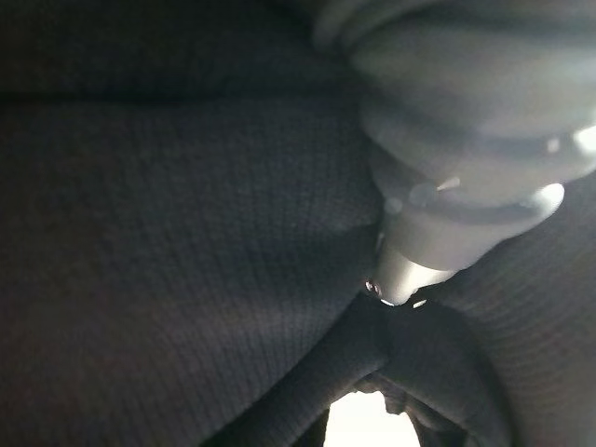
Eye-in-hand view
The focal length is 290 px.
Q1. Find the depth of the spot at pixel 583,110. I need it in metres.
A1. Looks like 0.053 m.

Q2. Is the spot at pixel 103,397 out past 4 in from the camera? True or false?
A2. false

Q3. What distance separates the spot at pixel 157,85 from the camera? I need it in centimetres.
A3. Estimated at 5.9 cm.

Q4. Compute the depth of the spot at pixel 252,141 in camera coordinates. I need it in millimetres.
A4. 69 mm or so.

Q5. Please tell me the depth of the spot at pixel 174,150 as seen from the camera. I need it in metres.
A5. The camera is 0.063 m from the spot at pixel 174,150.

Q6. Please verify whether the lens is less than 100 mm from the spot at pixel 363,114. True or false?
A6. true

